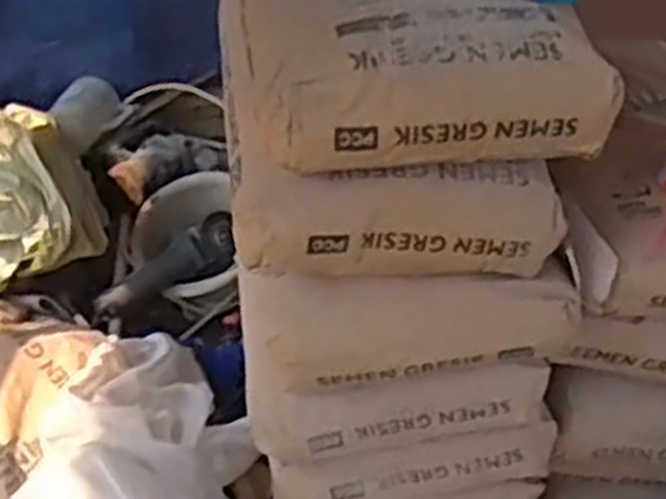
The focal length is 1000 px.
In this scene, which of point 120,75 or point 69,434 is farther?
point 120,75

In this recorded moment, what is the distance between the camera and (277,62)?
3.229 feet

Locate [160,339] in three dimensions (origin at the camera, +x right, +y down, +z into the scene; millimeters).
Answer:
(-262, 138, 1532)

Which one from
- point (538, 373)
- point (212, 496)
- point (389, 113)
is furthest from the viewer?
point (212, 496)

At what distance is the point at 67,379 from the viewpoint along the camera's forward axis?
137.7cm

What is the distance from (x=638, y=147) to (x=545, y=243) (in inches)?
8.56

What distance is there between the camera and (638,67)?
4.891 feet

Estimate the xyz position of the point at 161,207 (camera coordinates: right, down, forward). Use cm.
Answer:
(-30.6, -7.6, 180.4)

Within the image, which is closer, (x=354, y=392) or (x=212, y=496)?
(x=354, y=392)

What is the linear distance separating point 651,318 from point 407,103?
1.582ft

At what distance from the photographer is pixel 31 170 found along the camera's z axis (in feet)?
4.972

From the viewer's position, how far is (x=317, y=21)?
0.983 metres

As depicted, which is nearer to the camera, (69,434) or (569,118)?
(569,118)

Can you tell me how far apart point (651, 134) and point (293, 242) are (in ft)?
1.571

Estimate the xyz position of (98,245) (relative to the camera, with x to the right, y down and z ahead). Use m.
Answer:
(-0.378, -0.007, 1.627)

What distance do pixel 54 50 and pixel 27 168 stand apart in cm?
42.0

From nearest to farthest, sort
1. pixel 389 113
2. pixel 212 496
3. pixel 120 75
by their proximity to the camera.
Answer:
pixel 389 113
pixel 212 496
pixel 120 75

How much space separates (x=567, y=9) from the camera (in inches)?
38.87

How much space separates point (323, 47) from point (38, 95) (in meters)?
1.083

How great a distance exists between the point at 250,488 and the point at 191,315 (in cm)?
44.5

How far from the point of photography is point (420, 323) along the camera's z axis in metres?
1.109

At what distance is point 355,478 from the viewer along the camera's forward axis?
4.144ft

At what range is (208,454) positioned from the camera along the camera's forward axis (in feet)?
4.622
